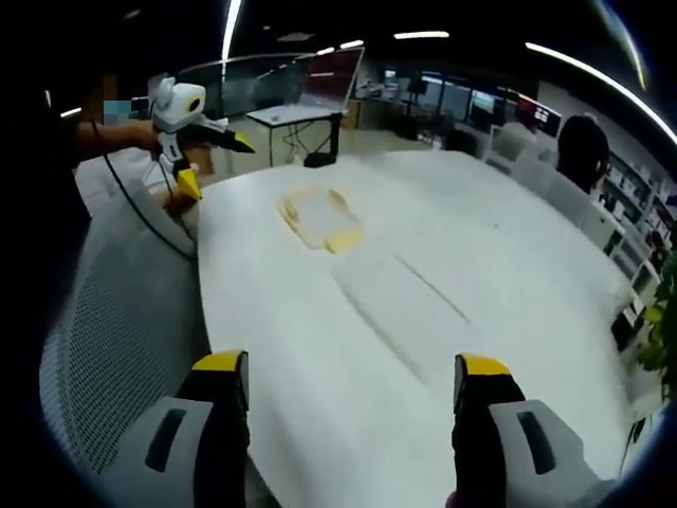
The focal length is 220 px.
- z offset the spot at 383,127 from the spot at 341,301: 421 centimetres
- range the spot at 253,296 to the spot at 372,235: 21 centimetres
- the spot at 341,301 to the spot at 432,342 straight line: 12 centimetres
